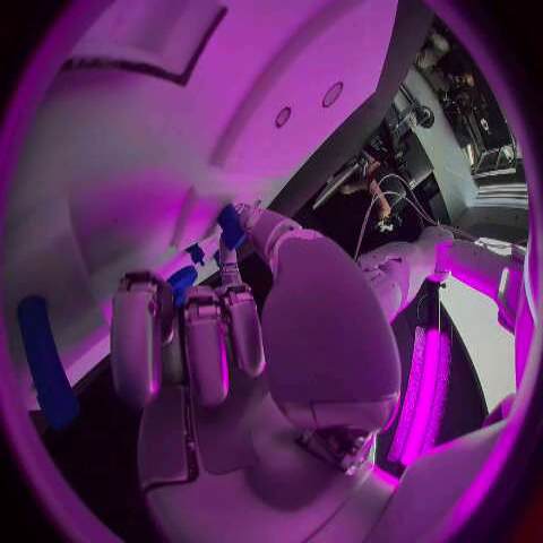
Pixel (161, 232) has a depth from the camera of 9 cm.
From the viewpoint of this photo, pixel (231, 213) is 12 cm away.
Pixel (252, 137) lies at a distance from pixel (231, 213) of about 6 cm.
Of pixel (263, 154) and pixel (201, 155), the lower depth value goes to pixel (201, 155).
The distance of pixel (201, 155) from pixel (194, 204) is about 3 cm.
From the lens, pixel (194, 204) is about 9 cm away.
